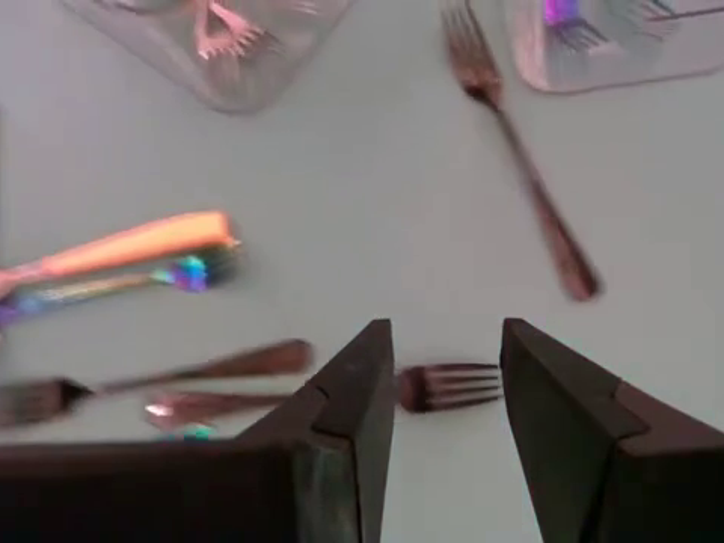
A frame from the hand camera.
Depth of the spot at 119,439 from the viewer (centimetres)? Answer in a sentence. The distance from the camera to the spot at 119,439 comes out to 29.7 centimetres.
What's the depth to the spot at 477,39 (centimetres)? Answer in a sentence. The range from the camera to the spot at 477,39 is 32.1 centimetres.
quick q: the spot at 113,356 under 20 centimetres from the cam? Write 1 for yes and 0 for no. 0
Tell me how far into the scene the spot at 64,343 sits, measured from the camera. [centimetres] Answer in a sentence. The z-distance from the camera to the spot at 64,343 is 31.6 centimetres.
the depth at the spot at 377,207 (centimetres)? Answer in a sentence. From the viewpoint of this photo, the spot at 377,207 is 30.8 centimetres away.
